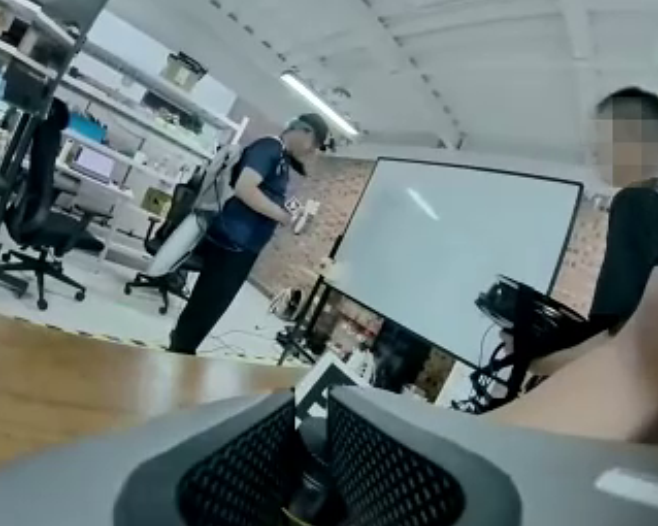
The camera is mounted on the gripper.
sensor-to-point (x=378, y=180) distance (feet):
6
point (x=405, y=349)/point (x=450, y=333) farther from lens:
point (x=405, y=349)
point (x=405, y=349) ↔ point (x=450, y=333) distance (feet):
5
farther from camera (point (x=83, y=409) vs point (x=471, y=46)):
point (x=471, y=46)
